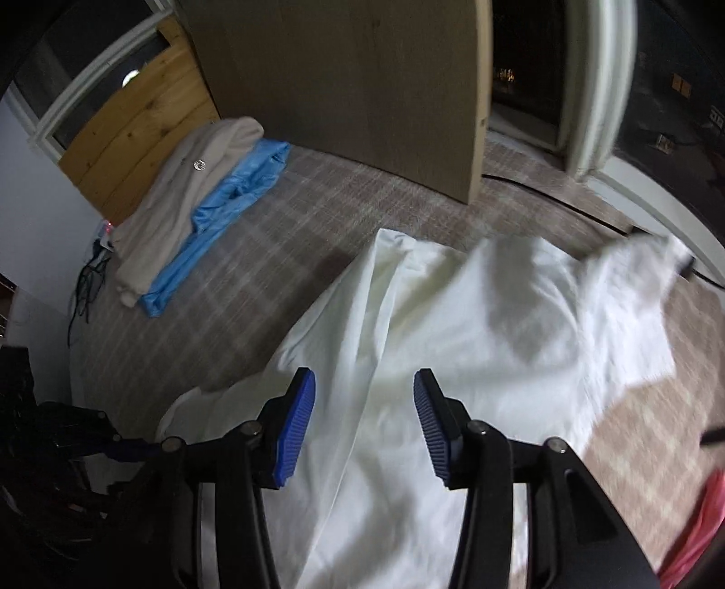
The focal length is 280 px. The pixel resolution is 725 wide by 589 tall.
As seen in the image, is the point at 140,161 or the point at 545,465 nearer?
the point at 545,465

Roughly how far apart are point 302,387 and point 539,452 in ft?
0.295

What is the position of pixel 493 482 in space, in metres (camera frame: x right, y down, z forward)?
(0.033, 0.045, 0.053)

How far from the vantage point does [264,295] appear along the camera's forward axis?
0.242 metres

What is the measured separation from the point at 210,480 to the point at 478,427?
0.085m

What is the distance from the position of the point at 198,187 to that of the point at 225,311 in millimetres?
147

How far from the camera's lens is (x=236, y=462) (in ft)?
0.200

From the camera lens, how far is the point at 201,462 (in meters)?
0.065

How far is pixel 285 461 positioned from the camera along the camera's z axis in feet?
0.237

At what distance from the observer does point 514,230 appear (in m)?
0.199

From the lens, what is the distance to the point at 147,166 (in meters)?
0.394

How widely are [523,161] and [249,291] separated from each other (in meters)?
0.303

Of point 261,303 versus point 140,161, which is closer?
point 261,303

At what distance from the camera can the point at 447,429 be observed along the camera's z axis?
78mm

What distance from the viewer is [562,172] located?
0.206 m

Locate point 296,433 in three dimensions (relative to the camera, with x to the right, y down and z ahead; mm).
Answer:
(-23, 47, 90)

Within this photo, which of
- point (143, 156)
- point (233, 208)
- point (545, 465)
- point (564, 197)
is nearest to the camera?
point (545, 465)
